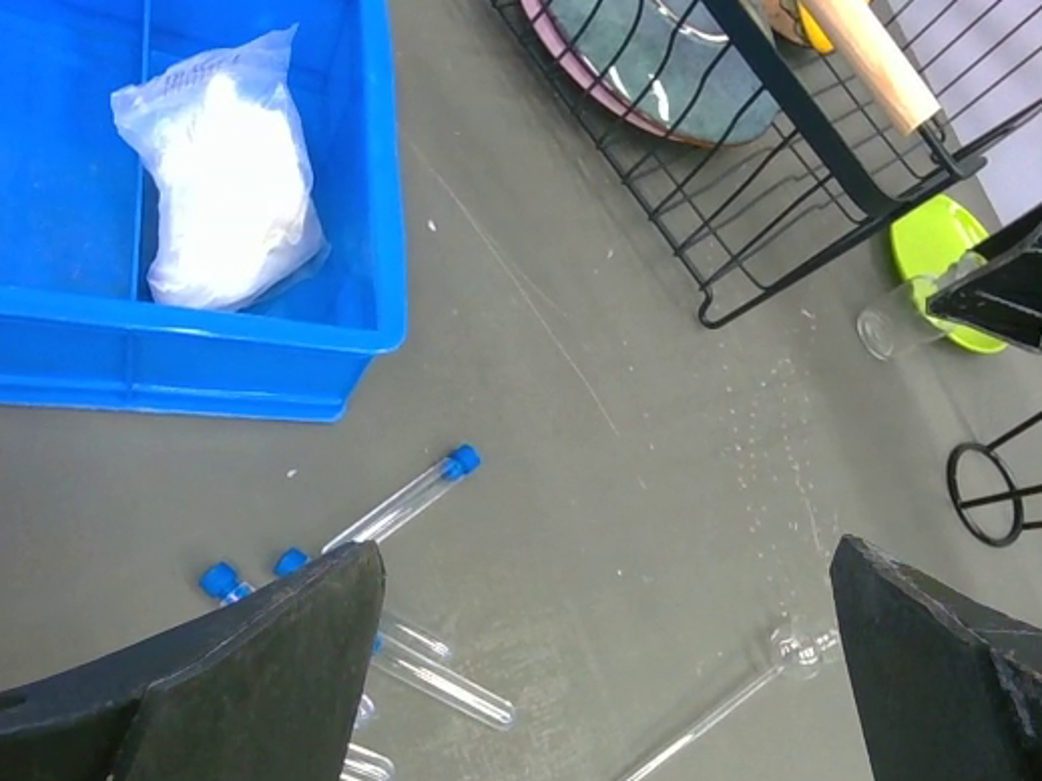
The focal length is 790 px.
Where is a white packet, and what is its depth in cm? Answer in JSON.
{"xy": [215, 131], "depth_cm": 29.2}
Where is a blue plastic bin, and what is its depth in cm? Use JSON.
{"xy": [55, 322], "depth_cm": 24.1}
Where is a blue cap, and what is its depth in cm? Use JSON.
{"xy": [464, 458], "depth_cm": 37.5}
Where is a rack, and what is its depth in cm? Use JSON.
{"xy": [850, 181], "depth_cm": 36.4}
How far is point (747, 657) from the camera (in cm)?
43.3
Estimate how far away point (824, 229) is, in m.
0.60
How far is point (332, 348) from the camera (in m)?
0.28
